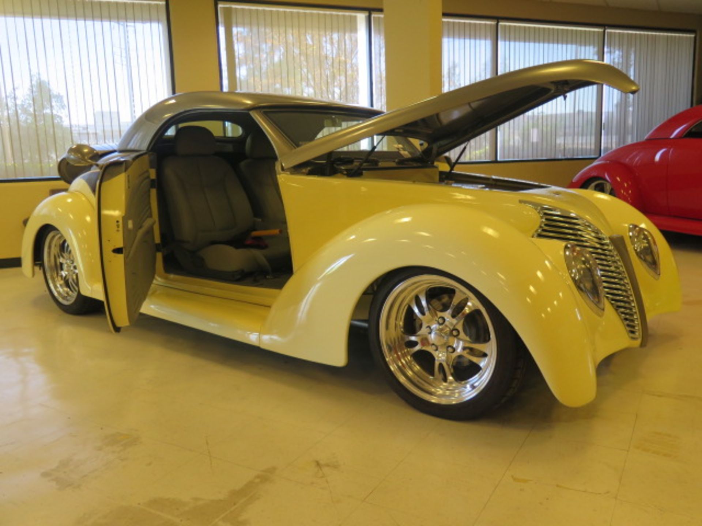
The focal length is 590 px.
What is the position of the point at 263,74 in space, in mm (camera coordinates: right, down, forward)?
(-1096, -2364, 7434)

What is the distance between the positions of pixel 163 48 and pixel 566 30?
19.6 ft

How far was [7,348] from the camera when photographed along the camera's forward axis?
142 inches

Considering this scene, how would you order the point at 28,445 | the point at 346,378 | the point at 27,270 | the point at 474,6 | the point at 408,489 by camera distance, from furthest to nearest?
1. the point at 474,6
2. the point at 27,270
3. the point at 346,378
4. the point at 28,445
5. the point at 408,489

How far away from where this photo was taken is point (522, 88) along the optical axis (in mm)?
2857

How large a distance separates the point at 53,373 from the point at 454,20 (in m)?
7.30

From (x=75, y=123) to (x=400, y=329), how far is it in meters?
5.40

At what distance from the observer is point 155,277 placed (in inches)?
146

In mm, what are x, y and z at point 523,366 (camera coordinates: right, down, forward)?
(674, 403, 2316)

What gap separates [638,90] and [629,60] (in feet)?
27.7

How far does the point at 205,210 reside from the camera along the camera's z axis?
12.5 ft

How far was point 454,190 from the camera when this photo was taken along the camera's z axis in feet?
8.98

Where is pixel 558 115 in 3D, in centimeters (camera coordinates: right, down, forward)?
(325, -231, 930)

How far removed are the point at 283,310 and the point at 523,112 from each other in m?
1.67

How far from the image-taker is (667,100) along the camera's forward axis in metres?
9.88

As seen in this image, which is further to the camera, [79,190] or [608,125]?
[608,125]

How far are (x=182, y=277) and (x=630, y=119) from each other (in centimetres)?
870

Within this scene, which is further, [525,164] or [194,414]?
[525,164]

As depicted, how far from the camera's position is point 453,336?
252cm

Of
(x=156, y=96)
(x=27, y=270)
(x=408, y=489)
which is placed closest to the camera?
(x=408, y=489)

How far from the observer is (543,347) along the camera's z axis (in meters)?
2.13

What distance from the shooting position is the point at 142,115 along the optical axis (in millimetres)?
3742

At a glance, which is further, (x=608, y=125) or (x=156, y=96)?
(x=608, y=125)
